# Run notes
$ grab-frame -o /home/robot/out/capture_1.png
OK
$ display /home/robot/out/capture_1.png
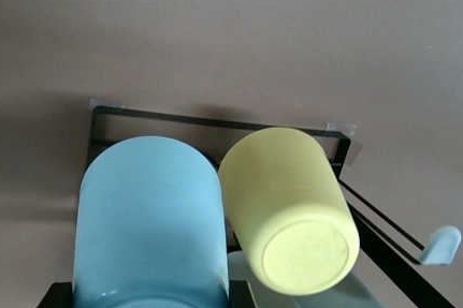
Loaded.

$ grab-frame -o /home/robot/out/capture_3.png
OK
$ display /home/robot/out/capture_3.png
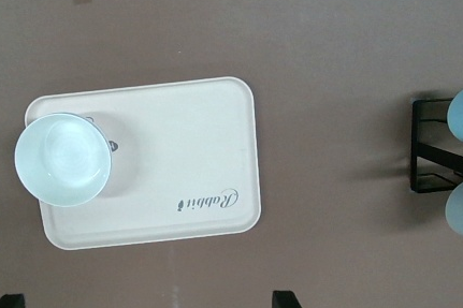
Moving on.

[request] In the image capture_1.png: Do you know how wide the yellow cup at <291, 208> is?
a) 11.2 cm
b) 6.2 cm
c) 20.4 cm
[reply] b
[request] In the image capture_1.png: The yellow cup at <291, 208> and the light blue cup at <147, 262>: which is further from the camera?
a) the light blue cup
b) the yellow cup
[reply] b
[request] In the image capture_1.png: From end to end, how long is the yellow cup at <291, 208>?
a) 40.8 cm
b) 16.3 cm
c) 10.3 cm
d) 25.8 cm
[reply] c
